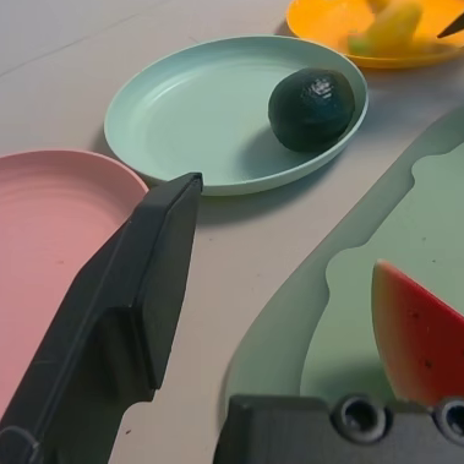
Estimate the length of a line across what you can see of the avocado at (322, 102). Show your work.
Physical size ≈ 6.4 cm
Edges: (274, 135), (350, 85)
Size in the image = √((350 - 274)² + (135 - 85)²) = 91 px
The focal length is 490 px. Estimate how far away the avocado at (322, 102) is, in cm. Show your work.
Depth = focal length · physical size / size in the image = 490 · 6.4 / 91 = 34.5 cm
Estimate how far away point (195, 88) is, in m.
0.41
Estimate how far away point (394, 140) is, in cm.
35.9
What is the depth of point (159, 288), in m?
0.09
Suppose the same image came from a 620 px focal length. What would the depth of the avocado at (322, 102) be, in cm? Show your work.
Depth = focal length · physical size / size in the image = 620 · 6.4 / 91 = 43.6 cm
